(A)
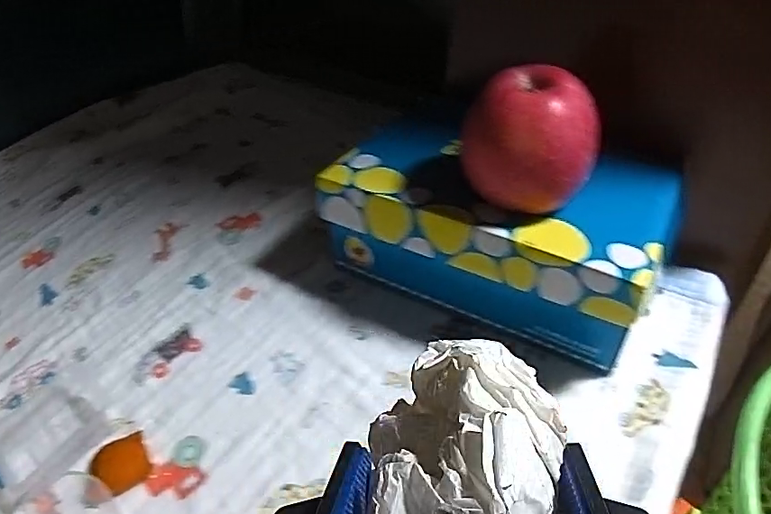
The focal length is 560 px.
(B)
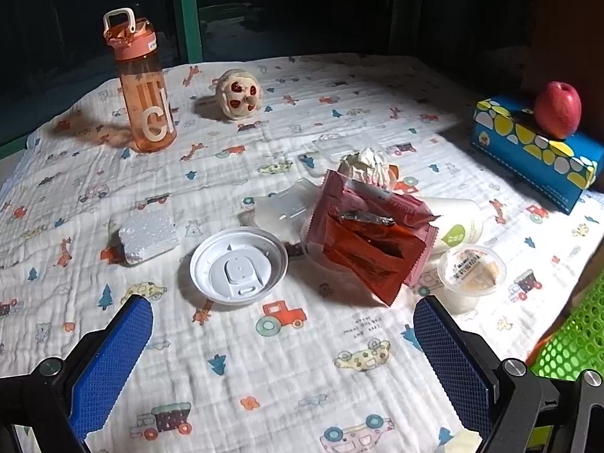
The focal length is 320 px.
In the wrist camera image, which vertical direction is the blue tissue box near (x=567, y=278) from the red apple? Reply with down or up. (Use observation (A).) down
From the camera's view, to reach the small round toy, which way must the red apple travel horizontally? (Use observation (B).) left
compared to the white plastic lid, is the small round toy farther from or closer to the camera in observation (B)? farther
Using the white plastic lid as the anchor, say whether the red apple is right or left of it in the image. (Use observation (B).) right
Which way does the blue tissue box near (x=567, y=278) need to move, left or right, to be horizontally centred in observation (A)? left
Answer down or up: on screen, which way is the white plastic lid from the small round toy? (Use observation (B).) down
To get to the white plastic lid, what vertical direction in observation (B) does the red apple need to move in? down
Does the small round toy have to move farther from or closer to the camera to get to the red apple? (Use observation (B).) closer
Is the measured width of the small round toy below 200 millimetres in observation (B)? yes
